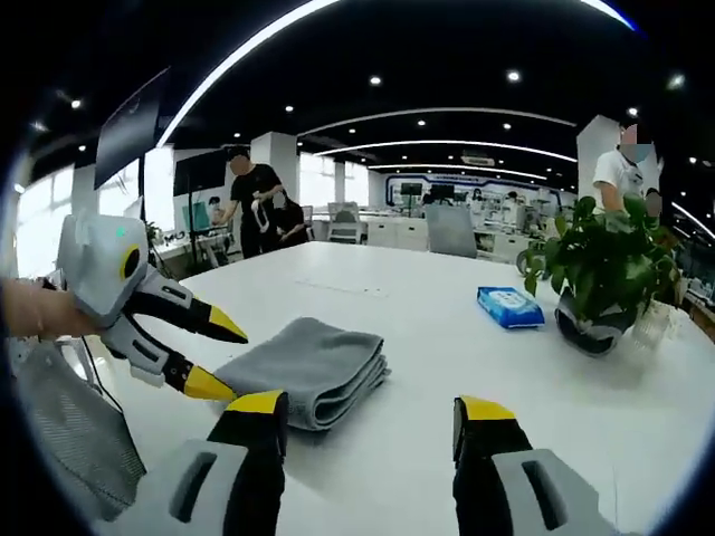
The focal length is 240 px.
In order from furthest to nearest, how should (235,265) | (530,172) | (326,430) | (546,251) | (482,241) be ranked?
1. (530,172)
2. (482,241)
3. (235,265)
4. (546,251)
5. (326,430)

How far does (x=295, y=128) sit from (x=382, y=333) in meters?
4.52

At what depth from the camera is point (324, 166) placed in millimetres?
5012

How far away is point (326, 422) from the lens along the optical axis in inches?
7.06

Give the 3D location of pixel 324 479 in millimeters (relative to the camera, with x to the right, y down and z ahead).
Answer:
(-38, 174, 156)

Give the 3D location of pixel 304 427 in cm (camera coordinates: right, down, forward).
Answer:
(-5.4, 12.3, 17.4)

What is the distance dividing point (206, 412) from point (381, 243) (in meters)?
2.76

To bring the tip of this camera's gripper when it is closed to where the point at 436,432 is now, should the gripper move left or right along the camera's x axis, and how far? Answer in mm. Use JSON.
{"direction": "right", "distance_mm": 62}

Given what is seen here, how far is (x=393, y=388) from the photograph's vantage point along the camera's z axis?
280 mm

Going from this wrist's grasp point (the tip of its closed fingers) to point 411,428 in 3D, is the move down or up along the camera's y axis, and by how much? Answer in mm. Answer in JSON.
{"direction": "down", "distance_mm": 97}

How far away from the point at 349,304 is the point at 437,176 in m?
5.70

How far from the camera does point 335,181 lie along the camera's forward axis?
5147mm

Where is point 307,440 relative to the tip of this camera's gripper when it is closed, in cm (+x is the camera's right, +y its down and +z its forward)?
(-7.2, 10.3, 7.1)

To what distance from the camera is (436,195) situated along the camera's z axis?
16.217 feet

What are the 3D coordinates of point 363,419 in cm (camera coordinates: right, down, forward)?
(-0.3, 14.8, 23.1)

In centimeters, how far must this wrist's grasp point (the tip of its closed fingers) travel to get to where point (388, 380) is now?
18.2

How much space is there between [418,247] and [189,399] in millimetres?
2665

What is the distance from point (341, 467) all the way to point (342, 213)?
118.47 inches

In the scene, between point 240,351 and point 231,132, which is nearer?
point 240,351

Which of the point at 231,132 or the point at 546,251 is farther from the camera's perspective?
the point at 231,132

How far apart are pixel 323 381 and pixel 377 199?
5650 millimetres

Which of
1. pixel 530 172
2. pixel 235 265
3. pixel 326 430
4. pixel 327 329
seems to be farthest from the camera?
pixel 530 172

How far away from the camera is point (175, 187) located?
1364 millimetres

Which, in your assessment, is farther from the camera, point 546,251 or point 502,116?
point 502,116

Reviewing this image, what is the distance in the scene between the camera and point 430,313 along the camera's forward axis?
0.48 metres

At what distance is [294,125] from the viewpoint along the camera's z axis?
3.39 metres

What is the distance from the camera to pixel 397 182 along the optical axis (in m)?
5.27
